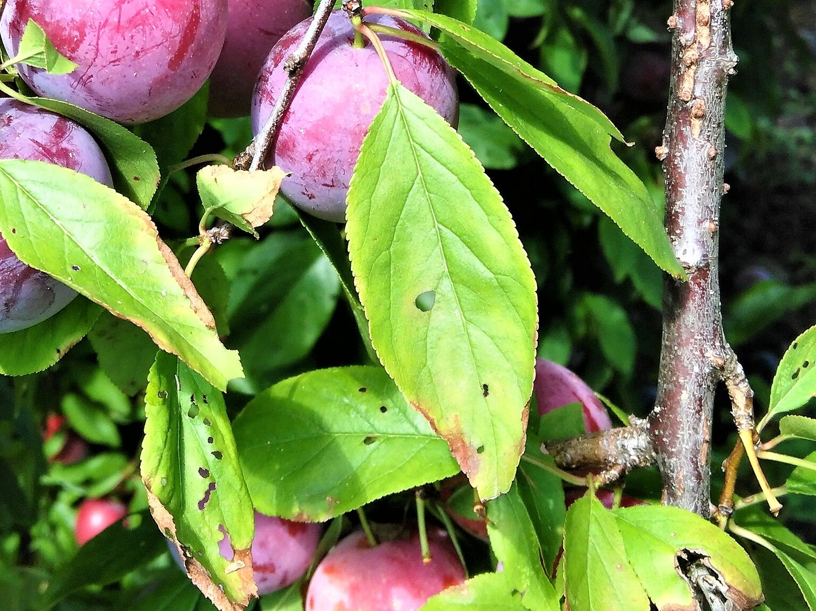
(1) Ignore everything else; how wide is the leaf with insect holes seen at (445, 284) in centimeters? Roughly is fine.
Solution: 3
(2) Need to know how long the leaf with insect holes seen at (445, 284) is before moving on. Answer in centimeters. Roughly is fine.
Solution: 8
